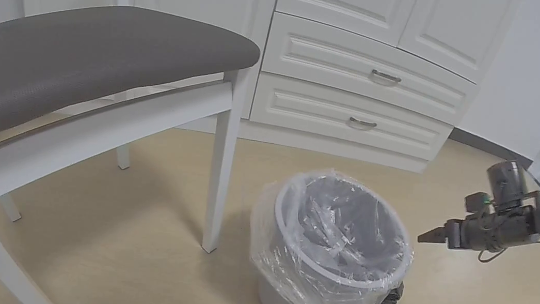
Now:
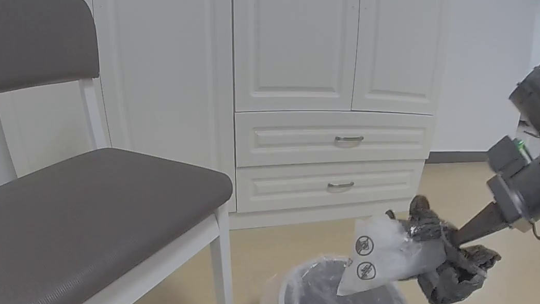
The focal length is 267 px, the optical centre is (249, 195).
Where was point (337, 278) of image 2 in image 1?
[342, 200]
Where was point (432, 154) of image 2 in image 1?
[458, 131]
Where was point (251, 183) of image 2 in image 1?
[271, 93]
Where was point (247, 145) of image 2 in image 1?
[278, 50]
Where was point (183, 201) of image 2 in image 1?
[201, 45]
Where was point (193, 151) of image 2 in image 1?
hidden
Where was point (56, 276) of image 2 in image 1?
[31, 75]
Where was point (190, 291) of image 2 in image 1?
[182, 185]
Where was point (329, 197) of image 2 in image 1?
[347, 132]
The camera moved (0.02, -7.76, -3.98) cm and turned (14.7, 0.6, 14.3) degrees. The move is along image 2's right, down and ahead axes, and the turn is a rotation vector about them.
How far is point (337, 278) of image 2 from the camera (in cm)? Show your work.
Match in image 1: (342, 200)
Lens distortion: too large to triangulate
Depth ≈ 52.4 cm
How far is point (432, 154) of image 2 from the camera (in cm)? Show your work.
Match in image 1: (458, 131)
Lens distortion: too large to triangulate
Depth ≈ 164.2 cm
